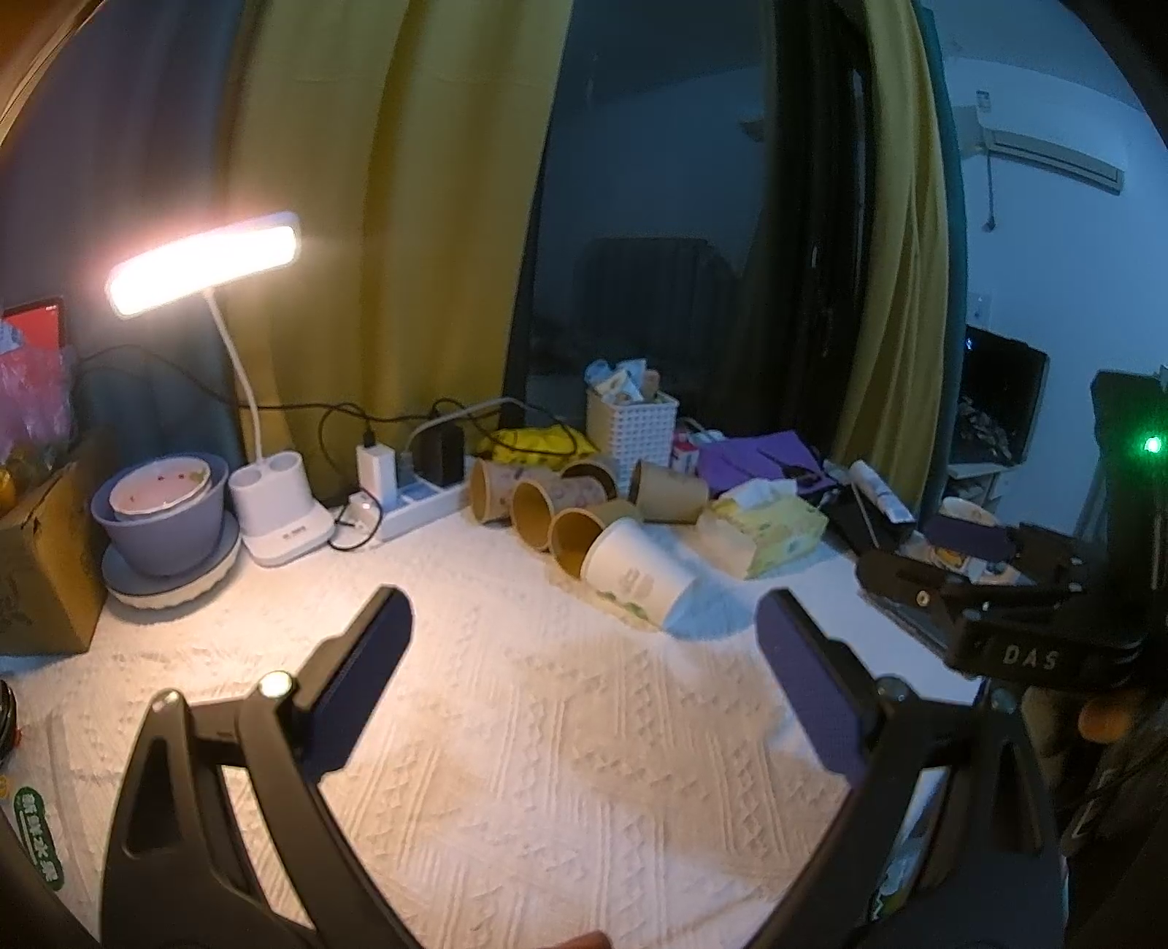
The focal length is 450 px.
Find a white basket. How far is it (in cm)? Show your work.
Pixel: (630, 433)
Endpoints: (589, 439), (671, 444)
Size in the image = √((671 − 589)² + (444 − 439)²) = 82 px
Physical size ≈ 11.3 cm
Distance = focal length × physical size ÷ size in the image = 450 × 11.3 ÷ 82 = 62.0 cm
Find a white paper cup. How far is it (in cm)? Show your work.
Pixel: (626, 568)
Endpoints: (594, 543), (682, 597)
Size in the image = √((682 − 594)² + (597 − 543)²) = 103 px
Physical size ≈ 8.6 cm
Distance = focal length × physical size ÷ size in the image = 450 × 8.6 ÷ 103 = 37.6 cm
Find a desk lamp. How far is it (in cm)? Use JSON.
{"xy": [285, 522], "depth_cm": 40.5}
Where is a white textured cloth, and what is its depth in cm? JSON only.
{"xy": [557, 769], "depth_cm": 23.4}
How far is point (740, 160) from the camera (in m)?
0.856
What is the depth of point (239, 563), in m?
0.355
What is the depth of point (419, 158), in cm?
35.3
